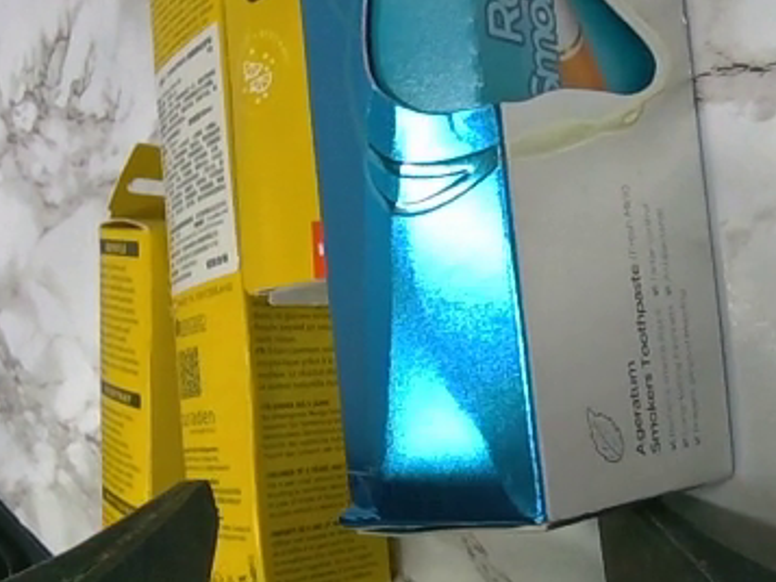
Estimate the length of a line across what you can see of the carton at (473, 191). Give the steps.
Physical size ≈ 6.1 cm
Edge pixels: (322, 205), (701, 171)
Size in the image = √((701 − 322)² + (205 − 171)²) = 381 px
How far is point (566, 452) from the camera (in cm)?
11.6
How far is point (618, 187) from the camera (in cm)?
12.5
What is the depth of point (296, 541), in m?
0.182
